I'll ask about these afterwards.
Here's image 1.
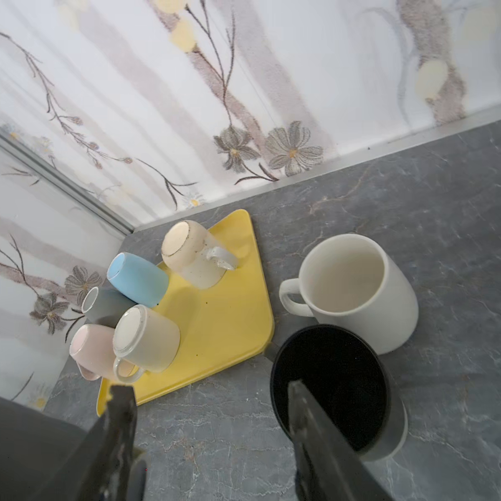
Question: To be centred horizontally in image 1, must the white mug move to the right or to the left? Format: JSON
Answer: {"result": "left"}

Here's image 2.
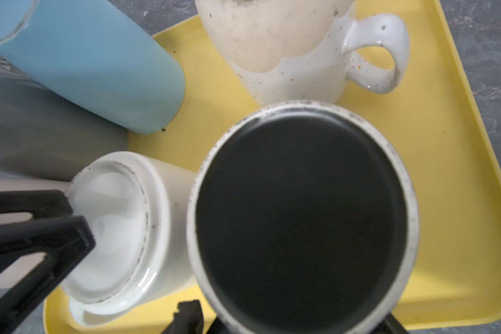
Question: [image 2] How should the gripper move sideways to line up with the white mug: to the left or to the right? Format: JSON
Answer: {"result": "left"}

